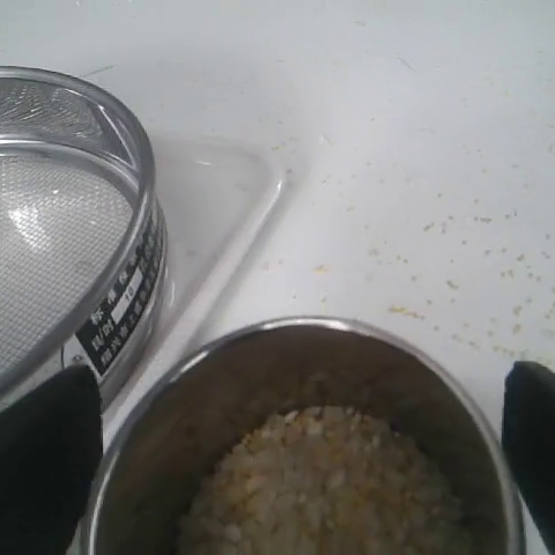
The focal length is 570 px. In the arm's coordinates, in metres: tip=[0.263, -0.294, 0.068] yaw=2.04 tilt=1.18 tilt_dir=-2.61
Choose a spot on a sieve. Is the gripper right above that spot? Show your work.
Sieve: at (46, 231)
Going straight down, the gripper lands at: (326, 513)
Error right in the picture: about -0.118 m
Error up in the picture: about 0.125 m
Picture right, in the arm's axes = (cos(yaw), sin(yaw)) = (cos(2.04), sin(2.04)) = (-0.452, 0.892)
Picture up, in the arm's axes = (-sin(yaw), cos(yaw)) = (-0.892, -0.452)
Move = error right * picture right + error up * picture up = -0.118 * (-0.452, 0.892) + 0.125 * (-0.892, -0.452) = (-0.058, -0.162) m
Goal = tip + move = (0.263, -0.294) + (-0.058, -0.162) = (0.205, -0.456) m
Length of the move = sqrt((-0.058)^2 + (-0.162)^2) = 0.172 m
Lined up (within 0.02 m)? 0.172 >= 0.02, so no
